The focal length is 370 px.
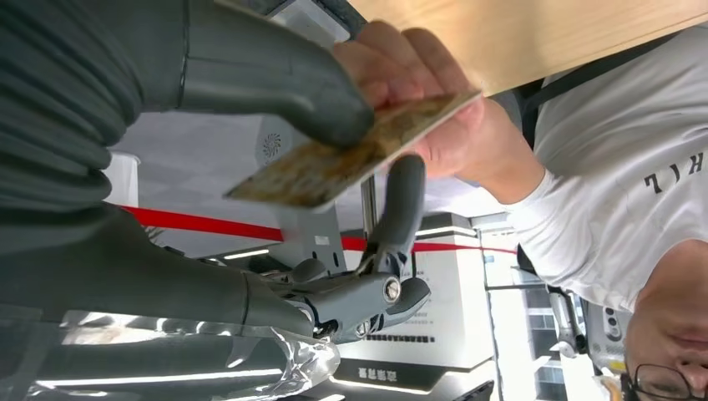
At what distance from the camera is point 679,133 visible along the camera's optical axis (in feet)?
1.992

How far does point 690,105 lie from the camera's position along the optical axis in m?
0.612

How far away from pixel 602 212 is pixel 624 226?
4.1cm

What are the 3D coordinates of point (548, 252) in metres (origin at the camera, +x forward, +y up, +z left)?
(0.649, -0.094, -0.338)

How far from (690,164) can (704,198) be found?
0.060 metres

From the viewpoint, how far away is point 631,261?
62.8 centimetres

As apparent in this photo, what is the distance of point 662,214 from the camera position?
0.614 metres

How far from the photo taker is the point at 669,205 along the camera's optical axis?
61.2cm

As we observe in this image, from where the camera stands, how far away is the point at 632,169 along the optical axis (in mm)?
620

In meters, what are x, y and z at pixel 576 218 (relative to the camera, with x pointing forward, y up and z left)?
(0.632, -0.033, -0.377)

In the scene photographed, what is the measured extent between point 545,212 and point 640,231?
0.164 metres

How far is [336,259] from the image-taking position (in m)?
1.196

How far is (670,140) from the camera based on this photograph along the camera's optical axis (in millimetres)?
609

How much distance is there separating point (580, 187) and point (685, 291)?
0.727 ft
